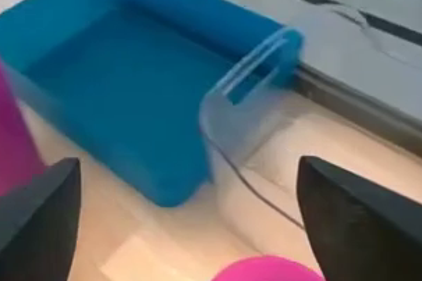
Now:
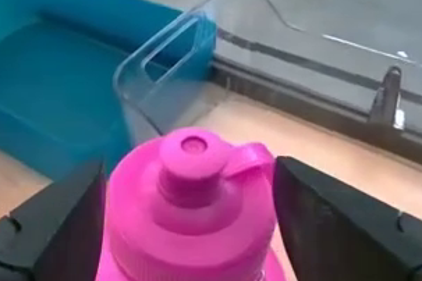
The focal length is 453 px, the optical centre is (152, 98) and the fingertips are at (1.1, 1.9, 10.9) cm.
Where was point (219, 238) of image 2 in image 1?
out of view
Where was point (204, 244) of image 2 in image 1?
out of view
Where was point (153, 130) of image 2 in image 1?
[228, 166]
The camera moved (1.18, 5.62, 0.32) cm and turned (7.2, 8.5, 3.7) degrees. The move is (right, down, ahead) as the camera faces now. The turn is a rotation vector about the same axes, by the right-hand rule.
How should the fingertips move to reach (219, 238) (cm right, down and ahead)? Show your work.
Same point in image 1: out of view, so can't triangulate
Depth by eye ≈ 11.3 cm
Right of the camera = (x - centre x) * depth / focal length = (219 - 152) * 11.3 / 453 = 1.7 cm
Down from the camera = (y - centre y) * depth / focal length = (238 - 98) * 11.3 / 453 = 3.5 cm
Offset = (right, down, depth) - fingertips = (1.7, 3.5, 11.3) - (1.1, 1.9, 10.9) = (0.6, 1.6, 0.4) cm
Would closing now pinch that exact spot? maybe
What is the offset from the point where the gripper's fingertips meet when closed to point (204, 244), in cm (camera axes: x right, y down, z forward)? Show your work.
Same point in image 1: out of view, so can't triangulate
Depth by eye ≈ 11.2 cm
Right of the camera = (x - centre x) * depth / focal length = (204 - 152) * 11.2 / 453 = 1.3 cm
Down from the camera = (y - centre y) * depth / focal length = (244 - 98) * 11.2 / 453 = 3.6 cm
Offset = (right, down, depth) - fingertips = (1.3, 3.6, 11.2) - (1.1, 1.9, 10.9) = (0.2, 1.7, 0.3) cm
Would closing now pinch that exact spot? maybe
